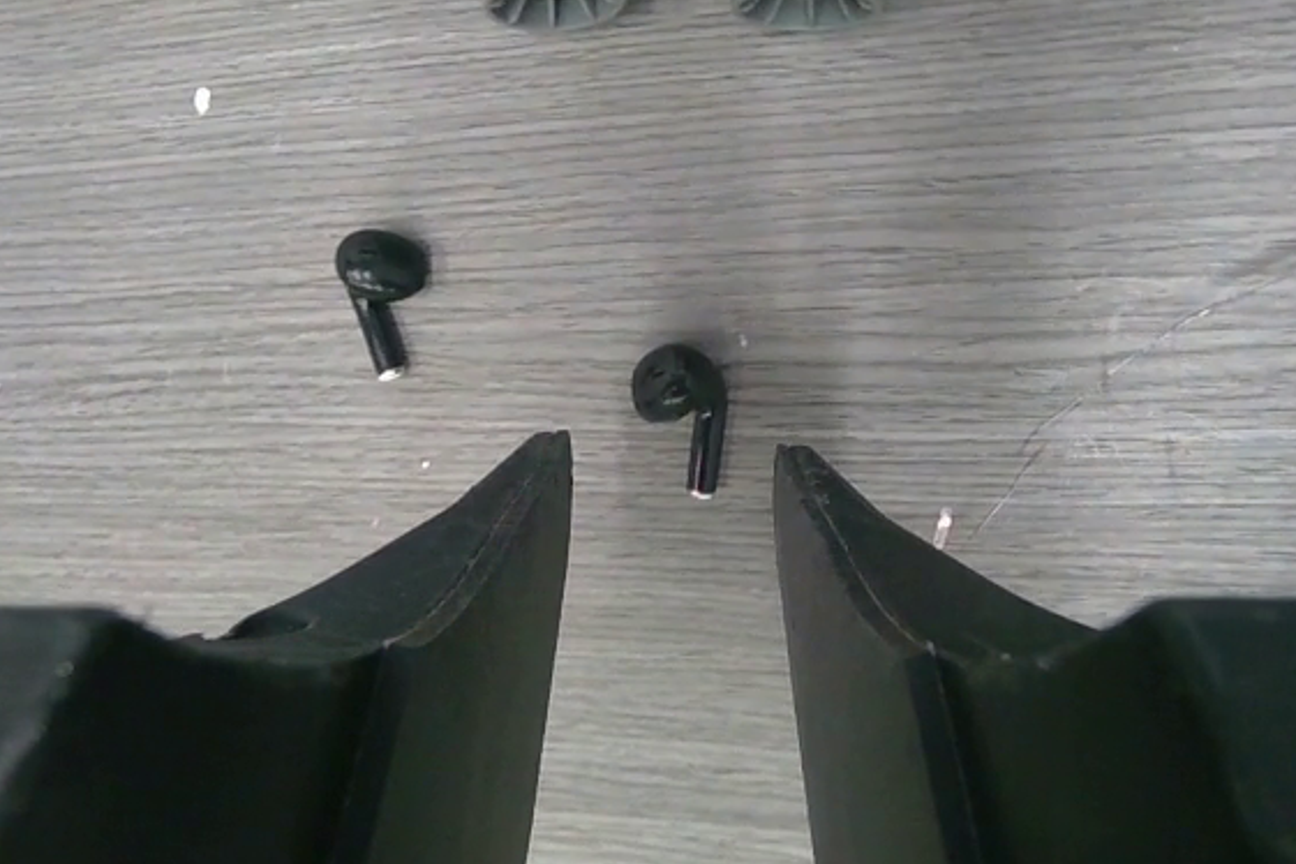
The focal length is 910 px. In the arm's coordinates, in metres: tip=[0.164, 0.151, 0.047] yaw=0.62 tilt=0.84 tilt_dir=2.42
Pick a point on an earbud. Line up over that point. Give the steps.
Earbud: pixel (678, 382)
Spot straight below the gripper: (710, 444)
Offset right in the picture ≈ -0.006 m
Offset up in the picture ≈ 0.013 m
Picture right, in the arm's axes = (cos(yaw), sin(yaw)) = (cos(0.62), sin(0.62)) = (0.814, 0.581)
Picture up, in the arm's axes = (-sin(yaw), cos(yaw)) = (-0.581, 0.814)
Move = offset right × picture right + offset up × picture up = -0.006 × (0.814, 0.581) + 0.013 × (-0.581, 0.814) = (-0.012, 0.007) m
Goal = tip + move = (0.164, 0.151) + (-0.012, 0.007) = (0.152, 0.158) m
Length of the move = √((-0.012)² + 0.007²) = 0.014 m
Lined up to begin with (within 0.02 m)? 0.014 < 0.02, so yes
